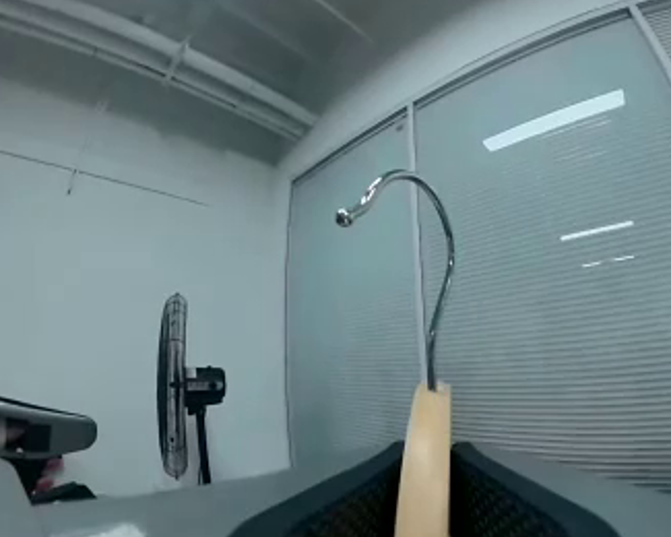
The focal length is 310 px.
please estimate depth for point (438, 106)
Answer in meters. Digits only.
1.276
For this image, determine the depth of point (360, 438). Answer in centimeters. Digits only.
131.0
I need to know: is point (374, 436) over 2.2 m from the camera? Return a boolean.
False
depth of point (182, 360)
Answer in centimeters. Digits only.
125.7
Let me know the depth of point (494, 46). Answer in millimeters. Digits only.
1070
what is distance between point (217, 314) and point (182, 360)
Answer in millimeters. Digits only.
682
